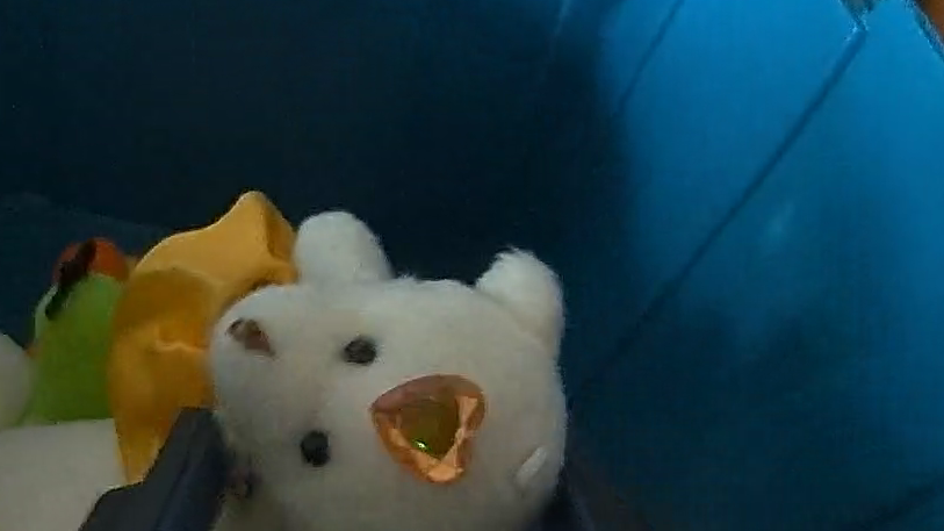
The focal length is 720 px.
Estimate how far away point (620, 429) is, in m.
0.212
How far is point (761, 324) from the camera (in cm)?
15.9
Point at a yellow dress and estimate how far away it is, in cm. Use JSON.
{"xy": [173, 335], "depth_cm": 14.0}
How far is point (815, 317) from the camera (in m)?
0.140
